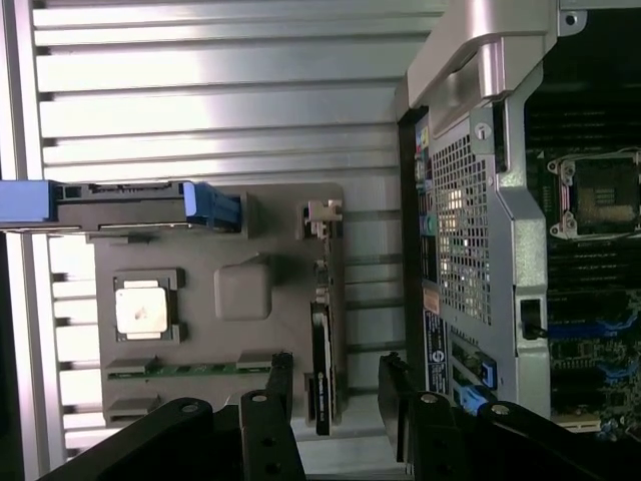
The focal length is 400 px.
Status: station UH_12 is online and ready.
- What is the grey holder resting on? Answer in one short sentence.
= The grey holder is on a slatted metal surface.
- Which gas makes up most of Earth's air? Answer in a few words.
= Nitrogen gas
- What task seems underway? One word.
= Assembly
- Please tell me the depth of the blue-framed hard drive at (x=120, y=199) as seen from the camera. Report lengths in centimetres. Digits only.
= 19.6
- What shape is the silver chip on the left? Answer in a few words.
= Roughly square
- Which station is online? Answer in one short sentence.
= Station UH_12 is online.
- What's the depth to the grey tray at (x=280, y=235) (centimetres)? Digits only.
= 35.1
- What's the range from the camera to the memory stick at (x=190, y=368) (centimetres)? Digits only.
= 33.8
